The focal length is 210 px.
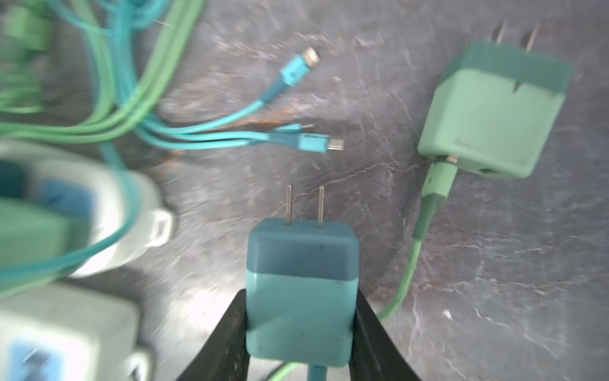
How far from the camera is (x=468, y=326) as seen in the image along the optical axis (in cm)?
11.5

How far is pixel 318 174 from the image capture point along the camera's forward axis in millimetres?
124

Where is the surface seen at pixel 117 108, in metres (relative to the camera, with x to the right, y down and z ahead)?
(-0.117, -0.046, 0.137)

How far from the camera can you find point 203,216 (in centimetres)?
13.2

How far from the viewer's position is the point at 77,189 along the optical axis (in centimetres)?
10.7

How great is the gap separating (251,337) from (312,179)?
0.250 ft

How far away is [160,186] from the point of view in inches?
5.30

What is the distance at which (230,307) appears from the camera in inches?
3.20

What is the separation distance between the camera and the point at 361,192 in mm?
121

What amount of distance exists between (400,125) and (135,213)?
0.142m

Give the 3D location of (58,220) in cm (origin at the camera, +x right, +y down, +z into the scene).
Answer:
(-10.5, 1.5, 9.3)

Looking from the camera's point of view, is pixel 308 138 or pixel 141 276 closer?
pixel 308 138

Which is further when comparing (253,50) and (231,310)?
(253,50)

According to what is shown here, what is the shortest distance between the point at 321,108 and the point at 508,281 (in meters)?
0.132

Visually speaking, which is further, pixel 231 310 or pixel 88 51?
pixel 88 51

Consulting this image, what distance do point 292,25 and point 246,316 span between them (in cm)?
14.3

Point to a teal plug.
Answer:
(302,297)

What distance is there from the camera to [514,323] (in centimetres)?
11.2
